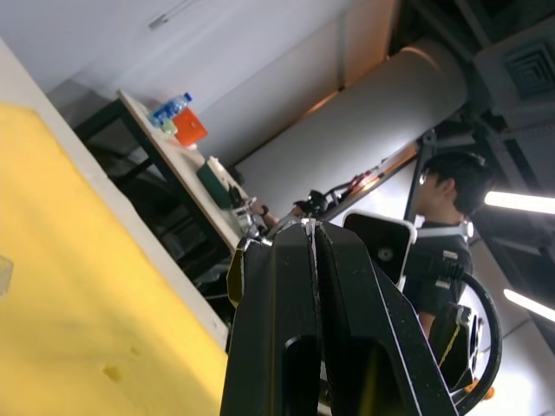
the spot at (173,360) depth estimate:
41.3 cm
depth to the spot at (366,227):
22.4 cm
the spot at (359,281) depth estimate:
6.8 cm
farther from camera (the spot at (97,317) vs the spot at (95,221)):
The spot at (95,221)
